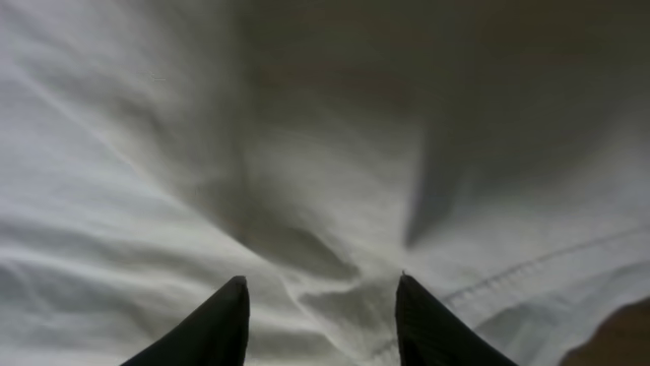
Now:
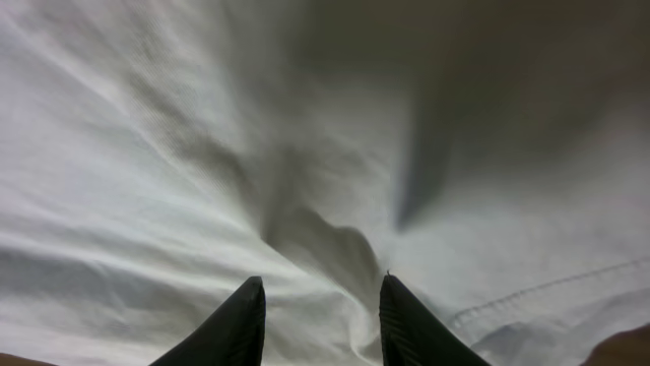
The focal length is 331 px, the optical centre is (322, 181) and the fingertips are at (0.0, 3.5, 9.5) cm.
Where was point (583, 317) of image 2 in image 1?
[586, 291]
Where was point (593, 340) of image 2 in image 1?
[596, 315]
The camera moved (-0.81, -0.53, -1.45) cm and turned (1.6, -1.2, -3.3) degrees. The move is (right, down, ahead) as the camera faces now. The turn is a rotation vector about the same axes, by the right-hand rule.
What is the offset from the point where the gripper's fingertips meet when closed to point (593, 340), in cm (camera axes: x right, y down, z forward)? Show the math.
Same point in image 1: (596, 315)
Lens distortion: small
Without the rotation = (596, 315) rotated by (-1.6, 1.2, 3.3) degrees = (603, 345)
Disparity in x = 603 − 593 = 10 px
Pixels from centre = 603 − 322 = 281 px
Depth = (focal length × move right − pixels from centre × move ahead) / disparity = (331 × (-0.81) − 281 × (-1.45)) / 10 = (-268.11 − (-407.45)) / 10 = 139.34 / 10 = 13.9 cm
Right of the camera ≈ 11.6 cm
Down from the camera ≈ 6.7 cm
Offset = (right, down, depth) − fingertips = (11.6, 6.7, 13.9) − (0.0, 3.5, 9.5) = (11.6, 3.2, 4.4) cm
Between the fingers? no
